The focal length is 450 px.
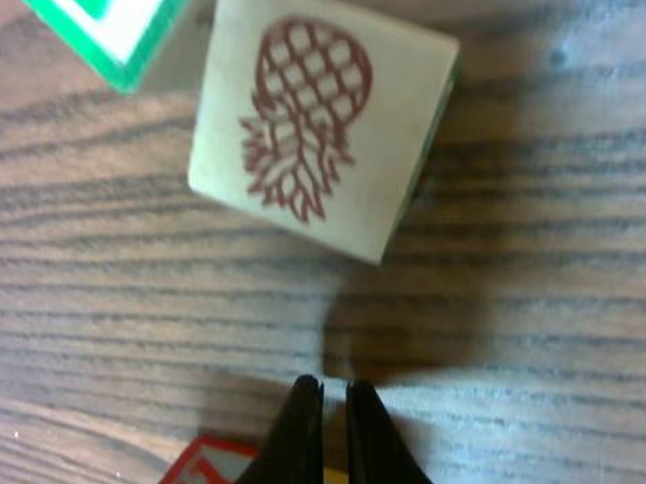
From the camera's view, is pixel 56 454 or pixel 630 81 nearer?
pixel 630 81

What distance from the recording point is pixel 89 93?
100mm

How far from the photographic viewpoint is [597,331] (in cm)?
8.3

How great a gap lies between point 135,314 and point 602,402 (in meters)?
0.110

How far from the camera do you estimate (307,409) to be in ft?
0.258

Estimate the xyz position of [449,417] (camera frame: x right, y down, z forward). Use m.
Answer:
(0.029, 0.040, 0.100)

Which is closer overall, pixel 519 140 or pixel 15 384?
pixel 519 140

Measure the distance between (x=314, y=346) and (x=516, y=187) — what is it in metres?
0.056

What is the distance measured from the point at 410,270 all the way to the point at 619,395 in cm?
4.9

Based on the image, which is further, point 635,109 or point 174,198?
point 174,198

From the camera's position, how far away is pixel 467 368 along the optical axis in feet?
0.308

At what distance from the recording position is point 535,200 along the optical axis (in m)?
0.079

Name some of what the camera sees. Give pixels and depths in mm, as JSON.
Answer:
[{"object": "green-edged cube", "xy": [107, 28], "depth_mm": 60}, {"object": "pineapple cube", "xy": [318, 124], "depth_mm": 56}]

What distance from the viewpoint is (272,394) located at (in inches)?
4.41

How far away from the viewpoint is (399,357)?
0.321 ft

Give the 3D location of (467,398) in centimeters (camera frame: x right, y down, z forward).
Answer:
(3.2, 3.4, 9.6)

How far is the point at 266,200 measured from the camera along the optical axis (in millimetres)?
62
